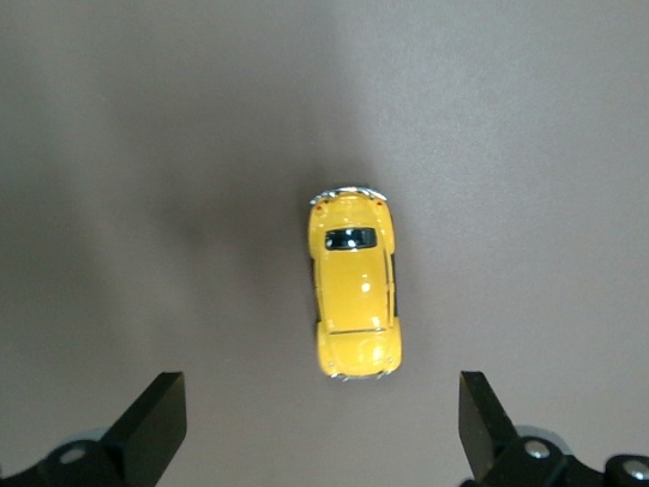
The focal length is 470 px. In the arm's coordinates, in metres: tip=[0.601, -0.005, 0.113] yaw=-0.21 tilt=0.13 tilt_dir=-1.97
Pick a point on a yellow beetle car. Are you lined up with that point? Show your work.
Yellow beetle car: pixel (350, 217)
Where the gripper would land: (336, 294)
Gap right in the picture ≈ 0.008 m
Gap up in the picture ≈ 0.039 m
Picture right, in the arm's axes = (cos(yaw), sin(yaw)) = (cos(-0.21), sin(-0.21)) = (0.978, -0.208)
Picture up, in the arm's axes = (-sin(yaw), cos(yaw)) = (0.208, 0.978)
Move = gap right × picture right + gap up × picture up = 0.008 × (0.978, -0.208) + 0.039 × (0.208, 0.978) = (0.016, 0.036) m
New position = tip + move = (0.601, -0.005) + (0.016, 0.036) = (0.617, 0.031) m
Distance to move = √(0.016² + 0.036²) = 0.039 m
Lined up (within 0.02 m)? 0.039 ≥ 0.02, so no
